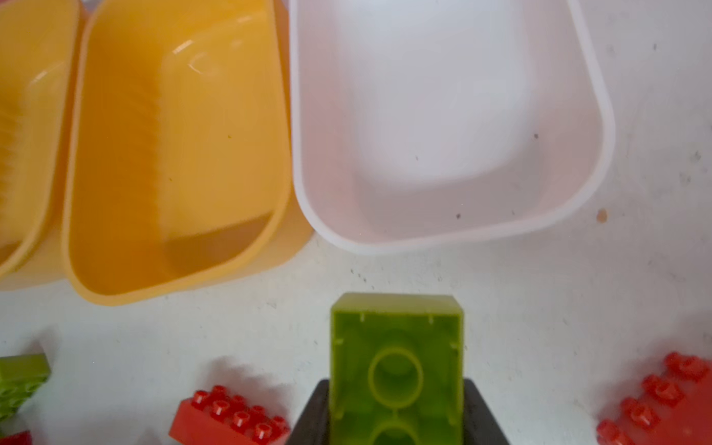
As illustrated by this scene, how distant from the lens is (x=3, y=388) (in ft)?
0.943

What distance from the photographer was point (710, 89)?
189 millimetres

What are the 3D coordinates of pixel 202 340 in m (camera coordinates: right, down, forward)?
(-0.110, 0.080, 0.271)

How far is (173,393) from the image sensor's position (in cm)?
27.0

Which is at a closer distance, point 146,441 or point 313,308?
point 313,308

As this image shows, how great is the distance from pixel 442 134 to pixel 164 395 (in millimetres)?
266

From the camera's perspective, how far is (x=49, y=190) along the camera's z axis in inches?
10.14

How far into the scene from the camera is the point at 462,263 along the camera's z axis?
0.218 m

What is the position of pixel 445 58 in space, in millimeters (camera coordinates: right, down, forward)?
(68, -116, 247)

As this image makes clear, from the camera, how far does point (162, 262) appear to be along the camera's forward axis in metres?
0.287

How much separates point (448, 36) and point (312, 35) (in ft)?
0.334

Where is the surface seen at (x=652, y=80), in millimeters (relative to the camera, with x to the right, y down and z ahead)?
(193, -86, 201)

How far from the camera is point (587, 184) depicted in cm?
14.5

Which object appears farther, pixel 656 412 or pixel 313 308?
pixel 313 308

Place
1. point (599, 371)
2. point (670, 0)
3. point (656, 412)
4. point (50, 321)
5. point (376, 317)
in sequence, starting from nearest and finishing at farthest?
point (376, 317) < point (656, 412) < point (599, 371) < point (670, 0) < point (50, 321)

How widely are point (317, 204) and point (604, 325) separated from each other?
0.575 ft

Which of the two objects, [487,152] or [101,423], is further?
[101,423]

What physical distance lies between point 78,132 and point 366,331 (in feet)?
0.917

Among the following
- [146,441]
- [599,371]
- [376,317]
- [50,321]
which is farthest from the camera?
[50,321]

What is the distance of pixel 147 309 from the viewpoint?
29.3cm

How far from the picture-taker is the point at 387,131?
249 millimetres

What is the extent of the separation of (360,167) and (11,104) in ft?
1.275

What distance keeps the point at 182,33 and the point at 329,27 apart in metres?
0.150
